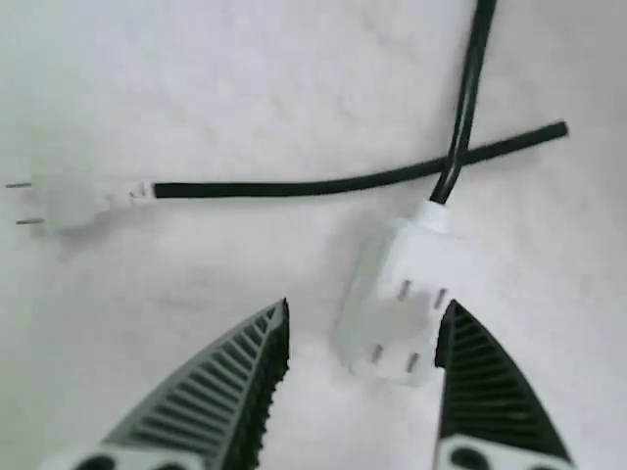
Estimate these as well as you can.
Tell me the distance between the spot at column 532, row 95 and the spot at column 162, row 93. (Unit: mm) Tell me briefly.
Roughly 105 mm in a straight line.
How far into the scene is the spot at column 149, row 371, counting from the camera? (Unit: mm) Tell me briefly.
161 mm.
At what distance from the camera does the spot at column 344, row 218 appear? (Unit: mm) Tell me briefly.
Close to 138 mm.
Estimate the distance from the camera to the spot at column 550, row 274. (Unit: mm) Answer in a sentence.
I'd say 137 mm.
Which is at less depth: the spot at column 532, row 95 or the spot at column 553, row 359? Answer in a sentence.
The spot at column 532, row 95 is the nearer one.
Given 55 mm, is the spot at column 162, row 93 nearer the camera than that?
No.
